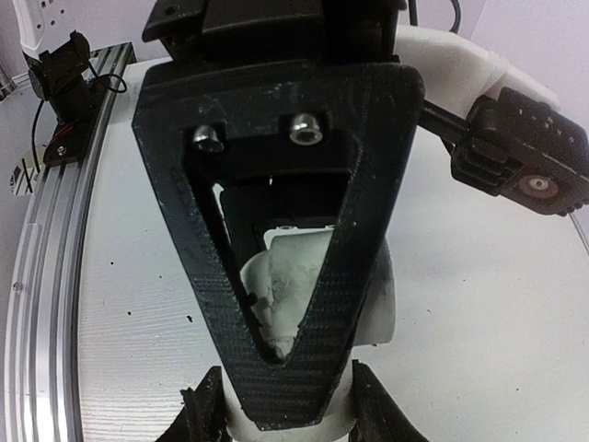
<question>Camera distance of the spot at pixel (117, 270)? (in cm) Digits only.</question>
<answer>30.8</answer>
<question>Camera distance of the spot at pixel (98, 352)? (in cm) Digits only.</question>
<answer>26.2</answer>
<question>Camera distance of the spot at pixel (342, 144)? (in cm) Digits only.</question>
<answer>6.6</answer>
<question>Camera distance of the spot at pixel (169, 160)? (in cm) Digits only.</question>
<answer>6.8</answer>
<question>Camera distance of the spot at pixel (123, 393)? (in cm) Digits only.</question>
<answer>24.4</answer>
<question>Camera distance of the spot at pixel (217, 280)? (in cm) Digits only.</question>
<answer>7.0</answer>
